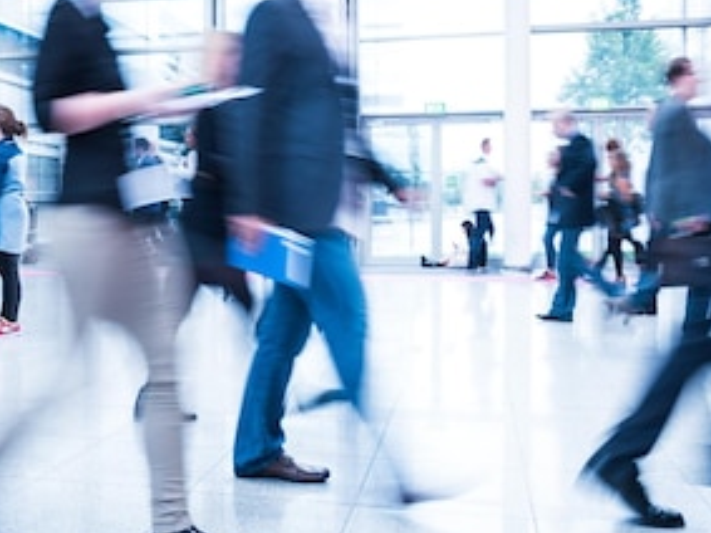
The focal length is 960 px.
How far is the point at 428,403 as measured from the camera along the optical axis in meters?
4.38

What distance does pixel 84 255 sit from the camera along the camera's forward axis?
6.75 feet

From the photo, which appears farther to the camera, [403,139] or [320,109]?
[403,139]

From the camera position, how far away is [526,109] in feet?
43.9

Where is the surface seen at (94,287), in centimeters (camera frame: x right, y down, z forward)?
(-58, 5, 207)

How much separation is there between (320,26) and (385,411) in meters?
2.11

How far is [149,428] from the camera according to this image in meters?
2.21

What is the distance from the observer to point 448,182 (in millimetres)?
14362

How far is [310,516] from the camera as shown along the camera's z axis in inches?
108

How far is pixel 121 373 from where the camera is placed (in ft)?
16.7

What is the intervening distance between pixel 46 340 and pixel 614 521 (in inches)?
180

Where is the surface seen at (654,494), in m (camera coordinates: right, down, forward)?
(0.91, 0.70, 3.07)

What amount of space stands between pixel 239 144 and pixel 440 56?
38.4 feet

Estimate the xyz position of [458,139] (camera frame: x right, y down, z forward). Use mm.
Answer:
(1460, -1832, 14092)

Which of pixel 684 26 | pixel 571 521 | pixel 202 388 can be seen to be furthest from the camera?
pixel 684 26

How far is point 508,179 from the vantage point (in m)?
13.4

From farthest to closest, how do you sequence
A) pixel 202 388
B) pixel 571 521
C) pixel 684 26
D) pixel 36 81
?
1. pixel 684 26
2. pixel 202 388
3. pixel 571 521
4. pixel 36 81

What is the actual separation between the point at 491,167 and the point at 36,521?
1115 centimetres

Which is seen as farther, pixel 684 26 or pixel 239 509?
pixel 684 26

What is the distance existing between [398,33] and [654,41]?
342cm

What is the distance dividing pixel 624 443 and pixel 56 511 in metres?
1.60

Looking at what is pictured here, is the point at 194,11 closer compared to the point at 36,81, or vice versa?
the point at 36,81

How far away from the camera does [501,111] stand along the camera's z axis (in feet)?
44.8
